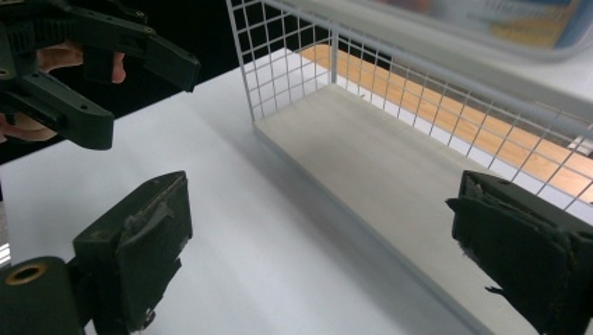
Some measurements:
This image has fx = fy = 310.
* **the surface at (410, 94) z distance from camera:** 477 millimeters
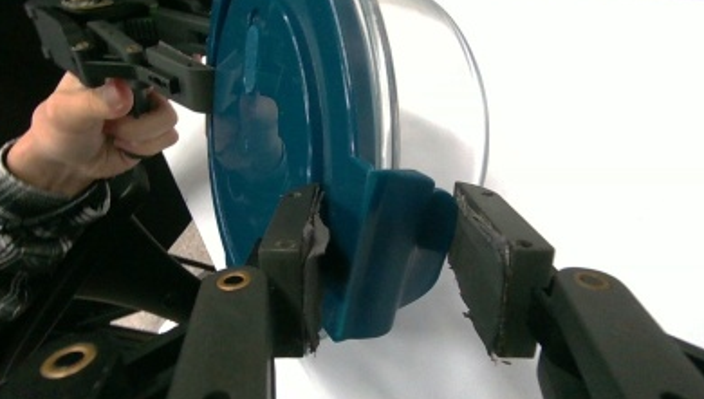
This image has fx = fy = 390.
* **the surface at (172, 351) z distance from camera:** 63 millimeters
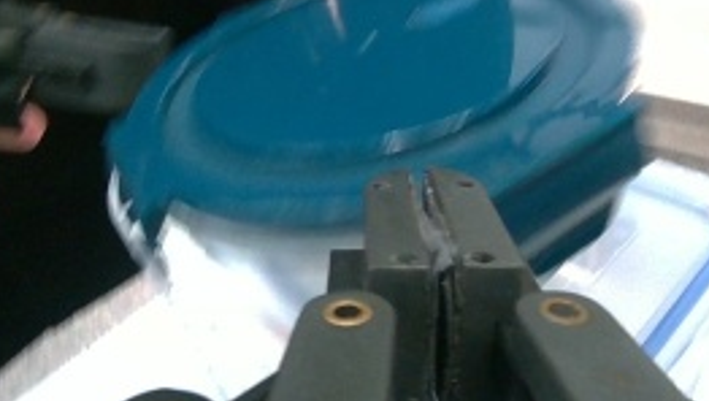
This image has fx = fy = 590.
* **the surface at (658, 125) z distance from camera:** 1639 millimeters
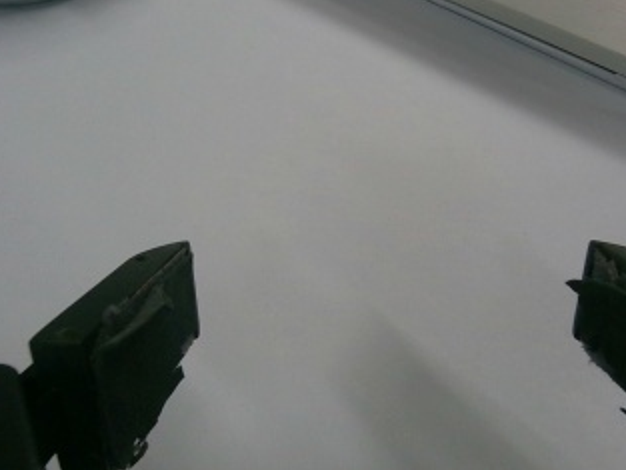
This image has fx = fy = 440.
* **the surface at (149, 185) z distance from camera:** 200 millimeters
